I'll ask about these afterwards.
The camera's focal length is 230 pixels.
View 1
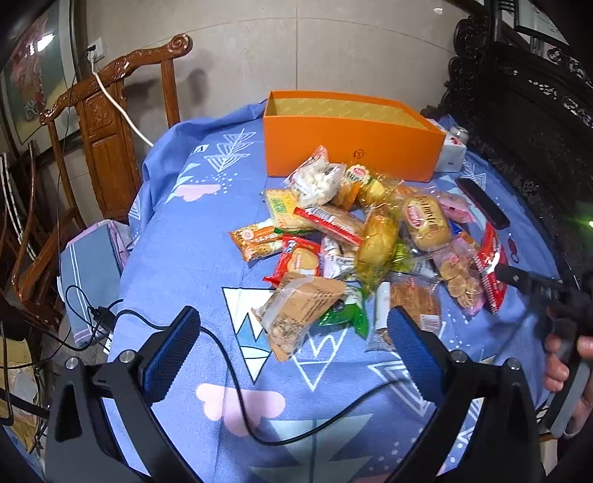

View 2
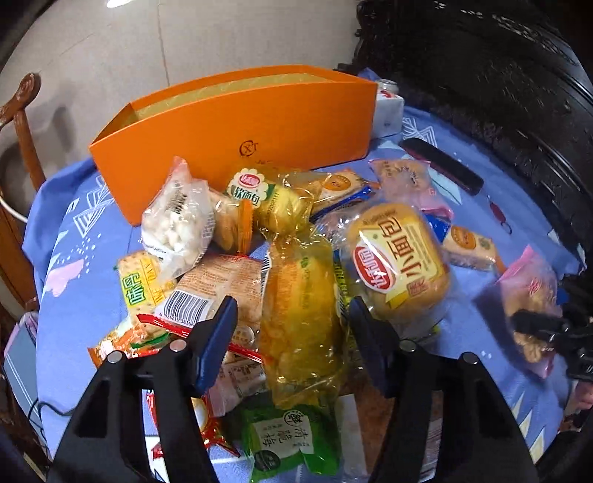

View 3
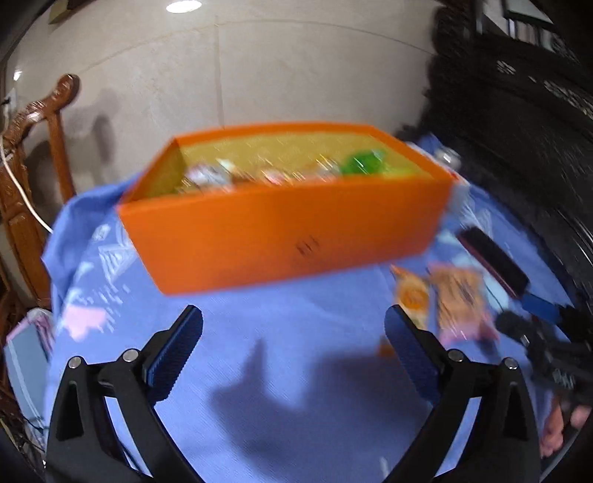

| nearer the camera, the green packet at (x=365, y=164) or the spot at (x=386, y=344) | The spot at (x=386, y=344) |
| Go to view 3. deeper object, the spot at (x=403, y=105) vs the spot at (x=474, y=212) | The spot at (x=403, y=105) |
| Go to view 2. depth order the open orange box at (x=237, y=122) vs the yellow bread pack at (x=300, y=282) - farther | The open orange box |
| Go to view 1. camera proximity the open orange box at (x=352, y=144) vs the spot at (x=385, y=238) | The spot at (x=385, y=238) |
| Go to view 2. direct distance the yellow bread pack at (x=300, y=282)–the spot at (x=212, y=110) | 176 mm |
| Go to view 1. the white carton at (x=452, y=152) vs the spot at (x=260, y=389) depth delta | 214 mm |
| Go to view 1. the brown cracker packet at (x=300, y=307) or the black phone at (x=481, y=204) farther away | The black phone |
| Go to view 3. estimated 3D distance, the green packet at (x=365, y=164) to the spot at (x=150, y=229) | 233 mm |
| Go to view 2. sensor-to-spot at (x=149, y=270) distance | 162 mm |
